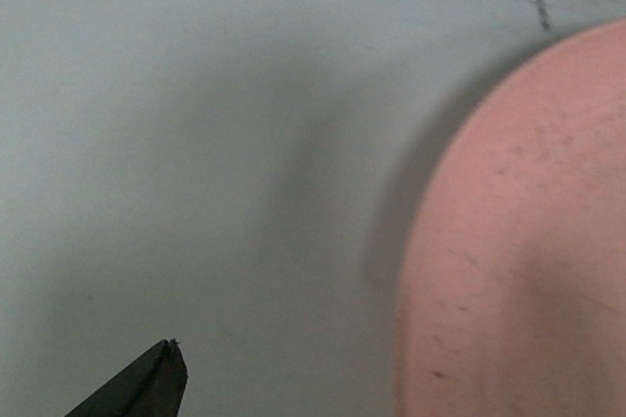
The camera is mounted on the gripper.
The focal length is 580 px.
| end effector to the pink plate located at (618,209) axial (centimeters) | 8.2 |
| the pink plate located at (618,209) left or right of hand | right |
